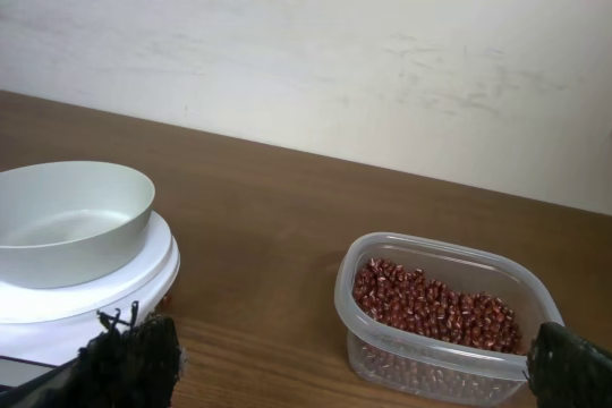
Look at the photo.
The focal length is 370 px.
Q1. Say whether the bowl near (74,203) is left of the gripper. Return a boolean.
A1. True

Q2. How far ahead, along the approach direction, is the bowl near (74,203) from the gripper fingers, in cm? Leave out the unit.
A2. 21.1

